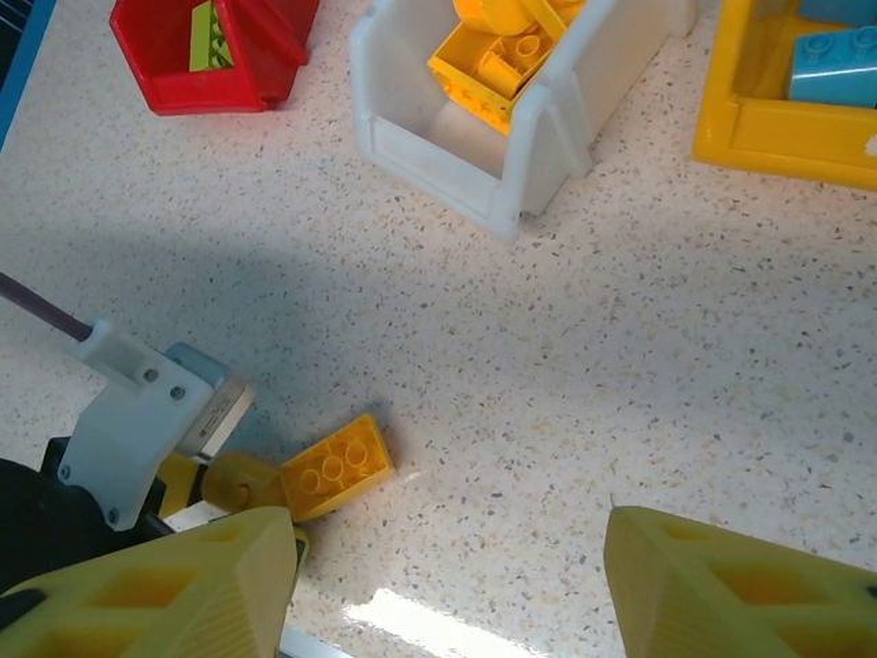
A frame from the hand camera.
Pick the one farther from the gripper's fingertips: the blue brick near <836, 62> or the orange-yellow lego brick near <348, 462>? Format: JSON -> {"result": "blue brick"}
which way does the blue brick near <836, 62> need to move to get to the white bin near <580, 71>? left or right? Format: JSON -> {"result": "left"}
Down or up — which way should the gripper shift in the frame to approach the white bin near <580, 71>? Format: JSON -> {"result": "up"}
